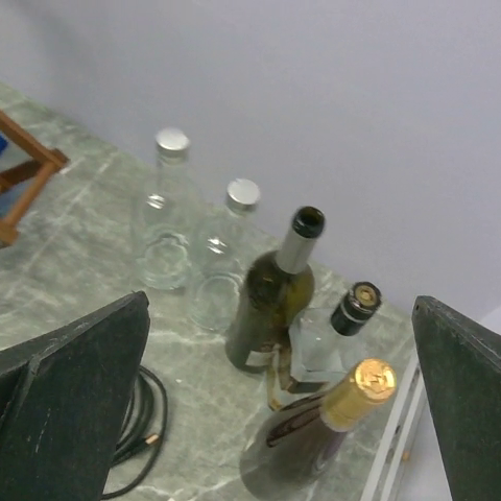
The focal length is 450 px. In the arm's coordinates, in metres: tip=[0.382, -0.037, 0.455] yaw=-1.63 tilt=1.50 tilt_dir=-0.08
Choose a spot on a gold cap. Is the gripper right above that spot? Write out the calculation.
Gold cap: at (363, 391)
Where the gripper would land: (189, 495)
Offset right in the picture ≈ 0.083 m
Offset up in the picture ≈ 0.020 m
Picture right, in the arm's axes = (cos(yaw), sin(yaw)) = (cos(-1.63), sin(-1.63)) = (-0.059, -0.998)
Picture up, in the arm's axes = (-sin(yaw), cos(yaw)) = (0.998, -0.059)
Move = offset right * picture right + offset up * picture up = 0.083 * (-0.059, -0.998) + 0.020 * (0.998, -0.059) = (0.015, -0.084) m
New position = tip + move = (0.382, -0.037) + (0.015, -0.084) = (0.397, -0.121) m
Distance to move = sqrt(0.015^2 + (-0.084)^2) = 0.085 m
Lined up (within 0.02 m)? 0.085 >= 0.02, so no
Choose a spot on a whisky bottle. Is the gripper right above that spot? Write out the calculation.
Whisky bottle: at (314, 360)
Where the gripper would land: (189, 495)
Offset right in the picture ≈ 0.092 m
Offset up in the picture ≈ 0.093 m
Picture right, in the arm's axes = (cos(yaw), sin(yaw)) = (cos(-1.63), sin(-1.63)) = (-0.059, -0.998)
Picture up, in the arm's axes = (-sin(yaw), cos(yaw)) = (0.998, -0.059)
Move = offset right * picture right + offset up * picture up = 0.092 * (-0.059, -0.998) + 0.093 * (0.998, -0.059) = (0.087, -0.097) m
New position = tip + move = (0.382, -0.037) + (0.087, -0.097) = (0.469, -0.134) m
Distance to move = sqrt(0.087^2 + (-0.097)^2) = 0.130 m
Lined up (within 0.02 m)? 0.130 >= 0.02, so no
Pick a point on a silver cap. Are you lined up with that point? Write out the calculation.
Silver cap: at (243, 192)
Where the gripper would land: (189, 495)
Offset right in the picture ≈ 0.006 m
Offset up in the picture ≈ 0.240 m
Picture right, in the arm's axes = (cos(yaw), sin(yaw)) = (cos(-1.63), sin(-1.63)) = (-0.059, -0.998)
Picture up, in the arm's axes = (-sin(yaw), cos(yaw)) = (0.998, -0.059)
Move = offset right * picture right + offset up * picture up = 0.006 * (-0.059, -0.998) + 0.240 * (0.998, -0.059) = (0.239, -0.020) m
New position = tip + move = (0.382, -0.037) + (0.239, -0.020) = (0.621, -0.057) m
Distance to move = sqrt(0.239^2 + (-0.020)^2) = 0.240 m
Lined up (within 0.02 m)? 0.240 >= 0.02, so no
